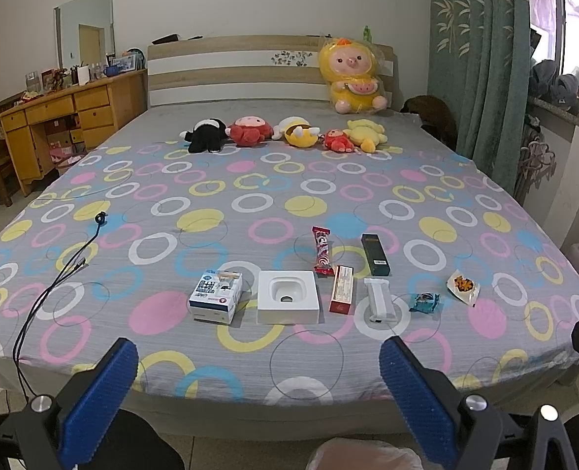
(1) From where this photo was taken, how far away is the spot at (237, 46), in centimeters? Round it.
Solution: 178 centimeters
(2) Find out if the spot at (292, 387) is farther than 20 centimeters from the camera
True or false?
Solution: true
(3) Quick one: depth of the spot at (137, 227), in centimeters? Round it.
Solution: 66 centimeters
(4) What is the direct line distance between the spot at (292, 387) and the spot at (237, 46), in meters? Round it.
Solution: 2.10 meters
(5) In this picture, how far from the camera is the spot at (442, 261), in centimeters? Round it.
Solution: 62 centimeters
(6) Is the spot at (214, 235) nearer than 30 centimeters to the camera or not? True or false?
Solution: false
